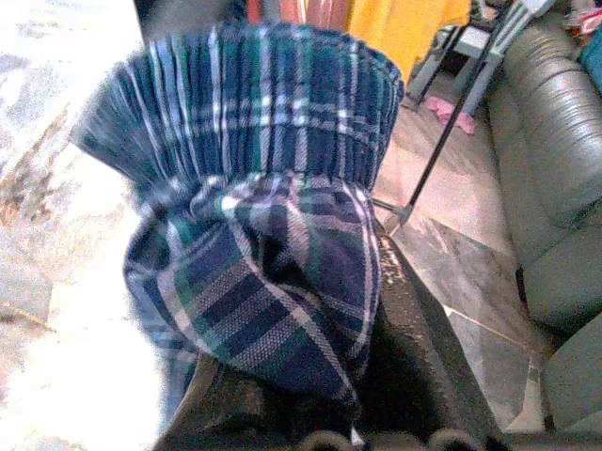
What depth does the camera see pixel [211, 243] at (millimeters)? 65 mm
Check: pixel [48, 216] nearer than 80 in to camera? yes
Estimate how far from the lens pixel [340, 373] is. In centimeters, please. 5.8 cm
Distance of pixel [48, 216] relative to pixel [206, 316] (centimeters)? 103.1 cm
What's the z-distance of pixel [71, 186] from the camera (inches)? 38.6 in
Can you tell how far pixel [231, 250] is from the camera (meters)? 0.061 m
